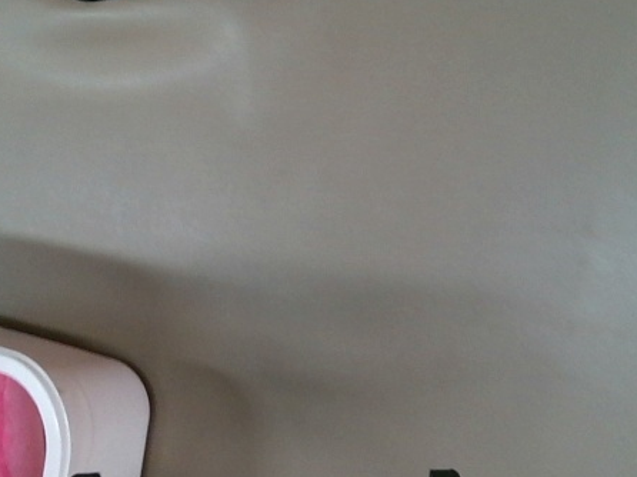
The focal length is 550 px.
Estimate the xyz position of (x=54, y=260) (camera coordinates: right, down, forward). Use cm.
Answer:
(-25.4, 2.1, 52.4)

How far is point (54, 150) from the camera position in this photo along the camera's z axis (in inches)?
21.07

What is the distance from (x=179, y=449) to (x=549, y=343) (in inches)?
12.44

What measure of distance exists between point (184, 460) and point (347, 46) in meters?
0.373

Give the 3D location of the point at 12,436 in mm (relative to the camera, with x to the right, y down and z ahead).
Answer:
(-227, 147, 392)

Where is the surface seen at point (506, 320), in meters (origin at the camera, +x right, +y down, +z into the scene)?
(0.134, 0.059, 0.395)

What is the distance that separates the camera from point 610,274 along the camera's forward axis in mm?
377

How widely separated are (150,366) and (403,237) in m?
0.251

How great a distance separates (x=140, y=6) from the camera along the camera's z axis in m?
0.515

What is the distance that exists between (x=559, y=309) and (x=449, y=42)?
0.211 metres

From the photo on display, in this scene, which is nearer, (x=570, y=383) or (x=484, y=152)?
(x=570, y=383)

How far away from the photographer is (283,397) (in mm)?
443

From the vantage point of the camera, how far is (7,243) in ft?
1.787

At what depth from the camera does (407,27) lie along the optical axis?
435 millimetres

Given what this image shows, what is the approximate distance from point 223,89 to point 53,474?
0.326 metres

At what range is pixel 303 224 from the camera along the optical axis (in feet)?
1.473

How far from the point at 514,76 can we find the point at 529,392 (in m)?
0.225

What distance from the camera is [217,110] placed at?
0.481 metres

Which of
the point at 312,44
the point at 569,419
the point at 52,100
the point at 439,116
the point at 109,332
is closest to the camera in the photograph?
the point at 569,419

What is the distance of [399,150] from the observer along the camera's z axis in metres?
0.429

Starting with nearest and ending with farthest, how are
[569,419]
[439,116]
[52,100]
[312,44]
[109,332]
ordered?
[569,419], [439,116], [312,44], [109,332], [52,100]

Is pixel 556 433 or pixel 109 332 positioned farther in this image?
pixel 109 332

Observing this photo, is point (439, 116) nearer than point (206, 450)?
Yes
